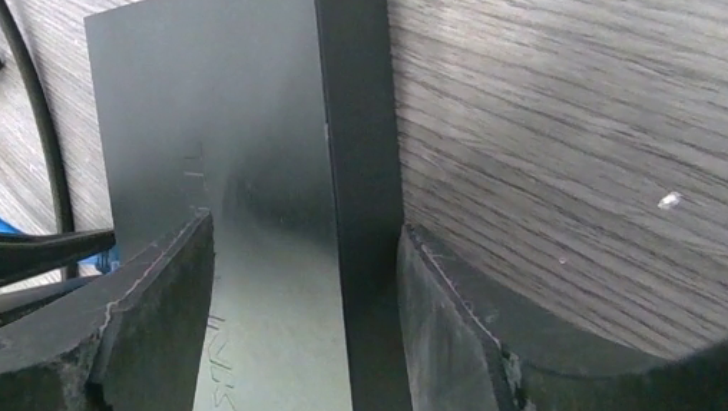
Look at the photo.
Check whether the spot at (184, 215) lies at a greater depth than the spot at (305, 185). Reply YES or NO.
YES.
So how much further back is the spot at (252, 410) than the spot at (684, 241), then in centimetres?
5.4 cm.
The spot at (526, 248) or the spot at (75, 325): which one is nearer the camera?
The spot at (75, 325).
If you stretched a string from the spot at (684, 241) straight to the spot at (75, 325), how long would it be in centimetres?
10.3 cm.
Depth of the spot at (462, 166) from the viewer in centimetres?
14.2 cm.
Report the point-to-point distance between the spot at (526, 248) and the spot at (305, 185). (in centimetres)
5.0 cm.
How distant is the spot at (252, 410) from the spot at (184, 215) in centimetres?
5.7 cm.
